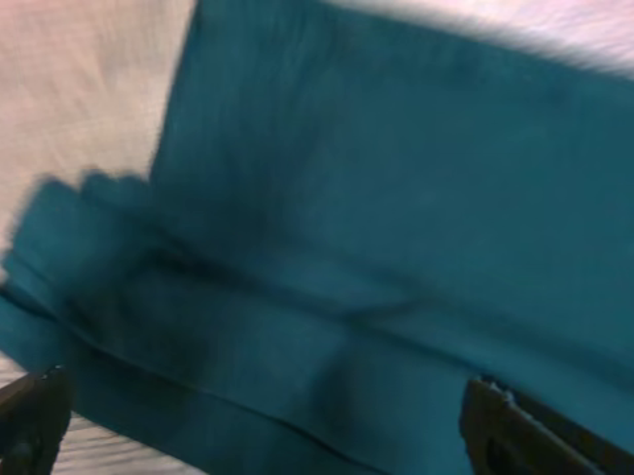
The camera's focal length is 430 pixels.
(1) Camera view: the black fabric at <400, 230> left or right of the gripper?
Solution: right
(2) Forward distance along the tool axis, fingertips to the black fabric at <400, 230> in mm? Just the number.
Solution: 115
